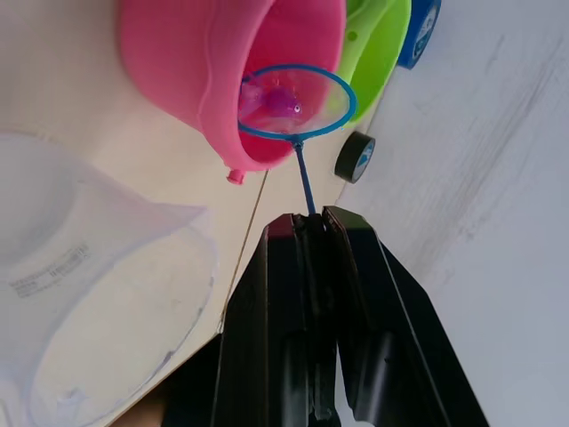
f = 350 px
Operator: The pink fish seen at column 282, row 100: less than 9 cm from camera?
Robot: Nope.
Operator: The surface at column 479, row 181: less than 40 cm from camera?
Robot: Nope.
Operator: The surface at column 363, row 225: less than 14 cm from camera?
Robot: Yep.
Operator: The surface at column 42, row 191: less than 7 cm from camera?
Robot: Nope.
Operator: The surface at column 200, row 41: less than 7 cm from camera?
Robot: Nope.
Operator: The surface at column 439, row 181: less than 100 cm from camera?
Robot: Yep.
